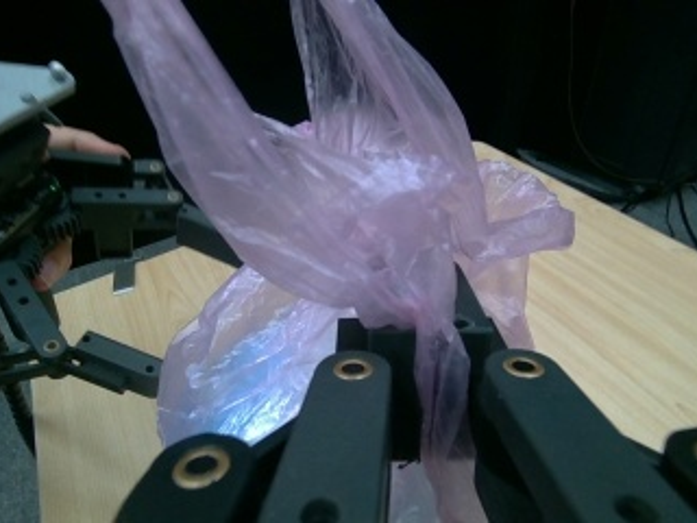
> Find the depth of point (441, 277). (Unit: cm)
8.8 centimetres
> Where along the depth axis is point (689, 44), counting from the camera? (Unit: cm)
125.3 centimetres
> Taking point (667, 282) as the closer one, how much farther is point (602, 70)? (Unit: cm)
99.6 centimetres
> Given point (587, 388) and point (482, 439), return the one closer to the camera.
Point (482, 439)
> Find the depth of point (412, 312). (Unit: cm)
8.1 centimetres
